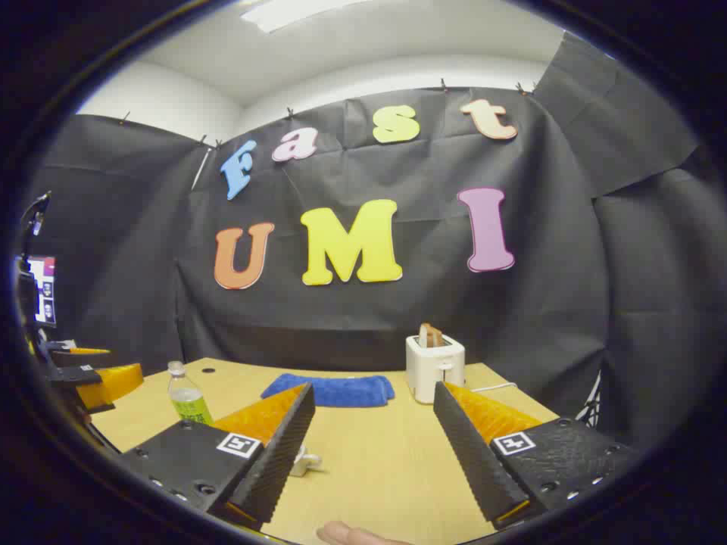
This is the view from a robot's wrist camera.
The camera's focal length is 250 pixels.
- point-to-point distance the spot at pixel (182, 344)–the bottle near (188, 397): 97.6 centimetres
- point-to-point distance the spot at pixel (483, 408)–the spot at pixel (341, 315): 70.5 centimetres
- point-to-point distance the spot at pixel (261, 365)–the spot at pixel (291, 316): 28.1 centimetres
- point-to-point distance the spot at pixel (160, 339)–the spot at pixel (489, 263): 139.2 centimetres
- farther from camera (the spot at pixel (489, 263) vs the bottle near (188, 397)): the spot at pixel (489, 263)
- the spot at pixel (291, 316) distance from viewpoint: 82.7 centimetres
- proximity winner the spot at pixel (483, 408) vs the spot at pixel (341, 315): the spot at pixel (483, 408)
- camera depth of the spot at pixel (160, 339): 85.0 centimetres
